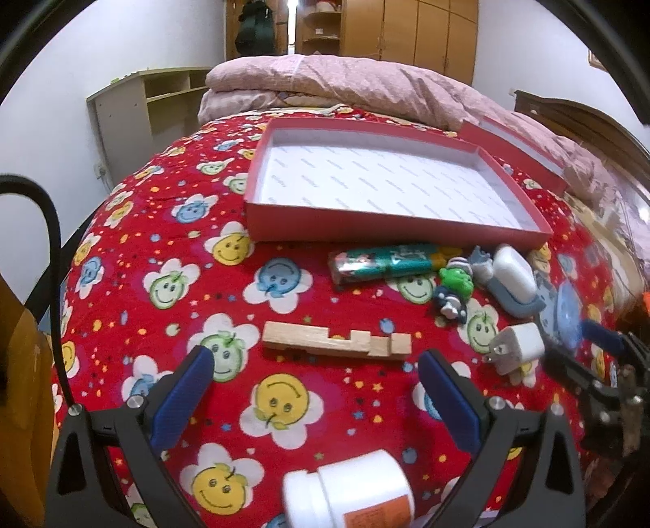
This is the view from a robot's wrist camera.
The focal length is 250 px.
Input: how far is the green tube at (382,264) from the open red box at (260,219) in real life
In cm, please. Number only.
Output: 7.9
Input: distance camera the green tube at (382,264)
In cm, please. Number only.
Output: 14.8
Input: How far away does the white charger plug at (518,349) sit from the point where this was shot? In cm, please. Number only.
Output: 10.1
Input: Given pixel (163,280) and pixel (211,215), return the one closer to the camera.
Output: pixel (163,280)
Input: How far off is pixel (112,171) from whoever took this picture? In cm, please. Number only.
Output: 97.9
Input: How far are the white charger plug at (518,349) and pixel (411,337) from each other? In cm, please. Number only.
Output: 6.8
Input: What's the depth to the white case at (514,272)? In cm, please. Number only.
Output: 13.1
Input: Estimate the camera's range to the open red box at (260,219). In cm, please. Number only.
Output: 14.6
